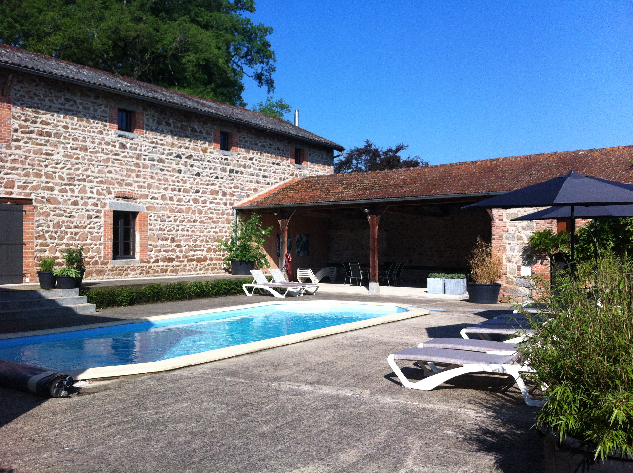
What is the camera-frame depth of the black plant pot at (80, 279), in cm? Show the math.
Edge pixels: (81, 268), (79, 288)
Physical size across the view ≈ 37.0 cm
Apparent size = √((81 - 79)² + (288 - 268)²) = 20 px
Focal length ≈ 510 px
Depth = focal length × physical size / apparent size = 510 × 37.0 / 20 = 943.5 cm
